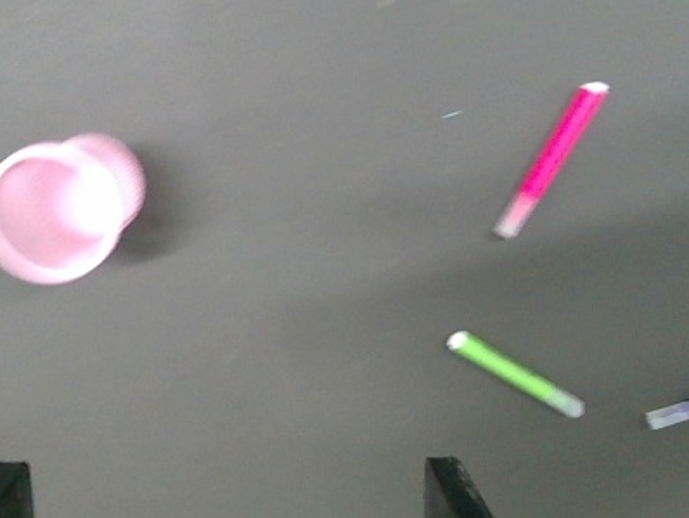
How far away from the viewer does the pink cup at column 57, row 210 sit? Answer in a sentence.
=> The depth is 0.506 meters.
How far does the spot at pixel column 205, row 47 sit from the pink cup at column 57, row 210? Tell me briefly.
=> Around 0.171 meters.
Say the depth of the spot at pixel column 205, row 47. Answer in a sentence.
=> The camera is 0.493 meters from the spot at pixel column 205, row 47.
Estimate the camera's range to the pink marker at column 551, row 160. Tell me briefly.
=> About 0.539 meters.
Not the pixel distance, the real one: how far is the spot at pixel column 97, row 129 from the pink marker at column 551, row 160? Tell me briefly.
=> roughly 0.353 meters
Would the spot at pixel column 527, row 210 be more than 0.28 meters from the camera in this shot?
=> Yes.
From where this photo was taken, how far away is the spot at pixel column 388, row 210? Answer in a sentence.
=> I'd estimate 0.542 meters.
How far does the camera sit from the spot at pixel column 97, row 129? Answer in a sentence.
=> It's about 0.501 meters away.
